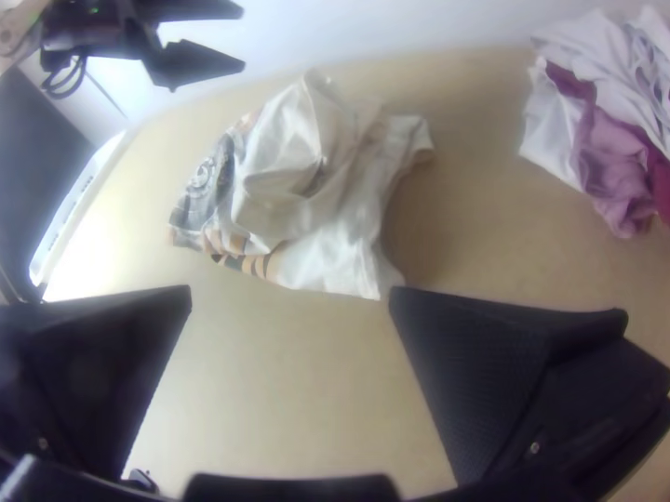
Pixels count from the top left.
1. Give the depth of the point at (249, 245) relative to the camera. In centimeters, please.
35.6
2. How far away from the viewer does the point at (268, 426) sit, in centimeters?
26.9
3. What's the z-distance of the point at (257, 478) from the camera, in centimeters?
24.3
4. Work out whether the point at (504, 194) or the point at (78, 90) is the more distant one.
point at (78, 90)
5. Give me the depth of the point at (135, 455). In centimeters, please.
28.4
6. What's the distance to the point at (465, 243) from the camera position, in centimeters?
29.1
